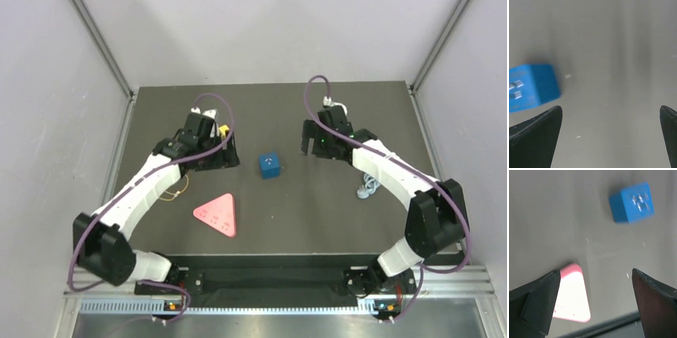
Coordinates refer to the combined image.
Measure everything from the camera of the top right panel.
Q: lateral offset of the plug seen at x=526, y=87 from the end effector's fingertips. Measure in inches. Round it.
left: 5
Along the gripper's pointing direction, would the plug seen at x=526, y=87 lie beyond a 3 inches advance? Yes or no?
no
